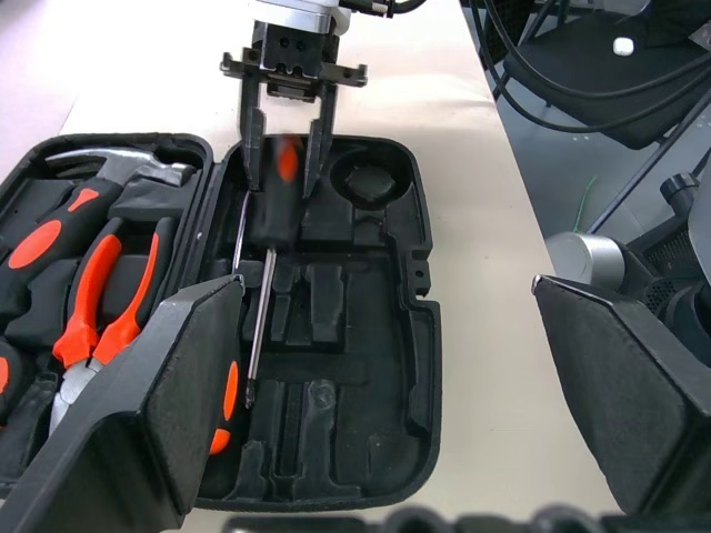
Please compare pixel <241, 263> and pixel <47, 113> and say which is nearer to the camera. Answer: I'd say pixel <241, 263>.
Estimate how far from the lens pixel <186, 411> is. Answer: Pixel <186, 411> sits about 7.0 cm away.
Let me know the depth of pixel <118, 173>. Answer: 30.9 cm.
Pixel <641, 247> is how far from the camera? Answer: Maybe 58.8 cm.
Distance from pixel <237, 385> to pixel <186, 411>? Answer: They're about 16.0 cm apart.
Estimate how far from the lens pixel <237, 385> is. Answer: I'd say 22.2 cm.
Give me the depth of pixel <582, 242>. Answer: Roughly 45.5 cm from the viewpoint.
